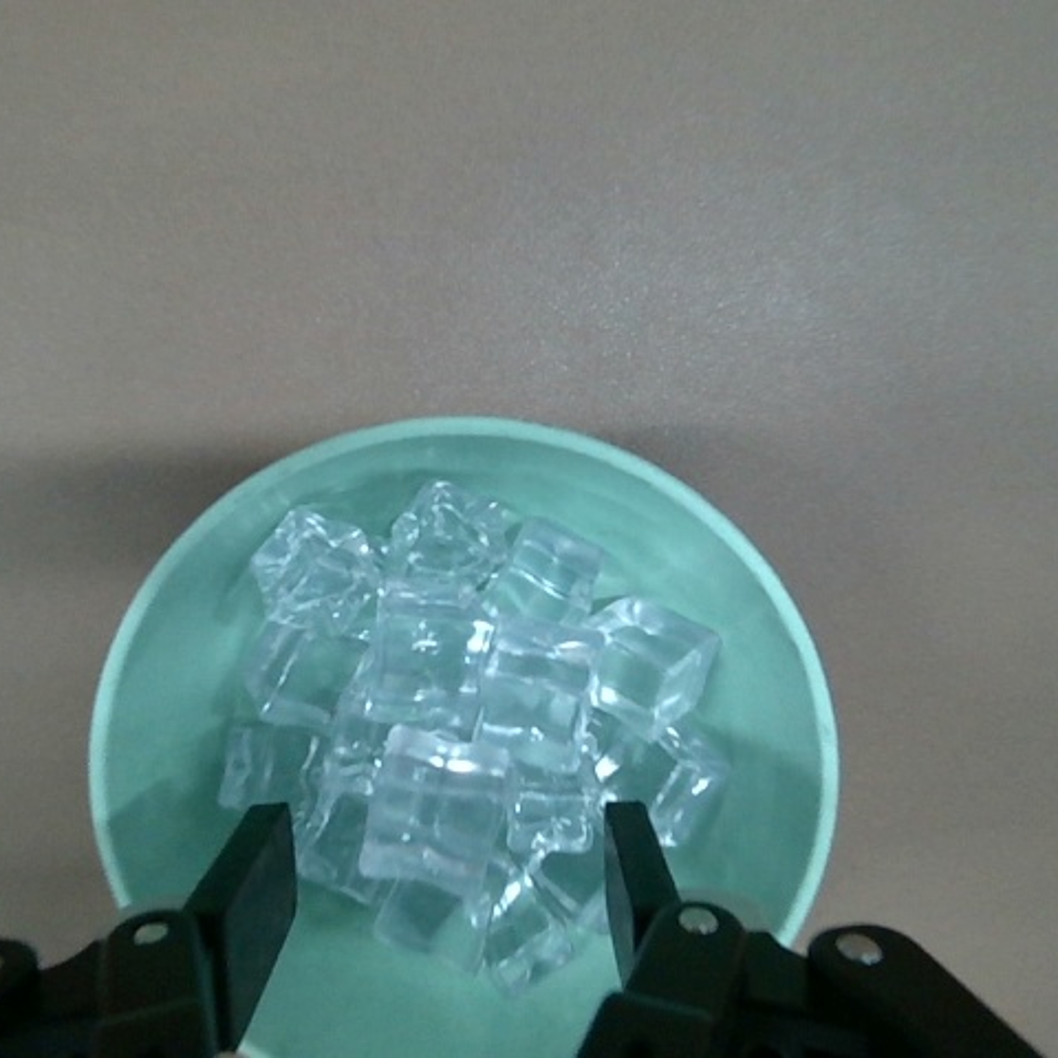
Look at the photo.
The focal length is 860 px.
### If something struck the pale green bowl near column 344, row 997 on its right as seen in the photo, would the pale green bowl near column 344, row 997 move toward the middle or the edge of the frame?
The edge.

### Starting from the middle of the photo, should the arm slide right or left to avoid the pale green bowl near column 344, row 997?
Right.

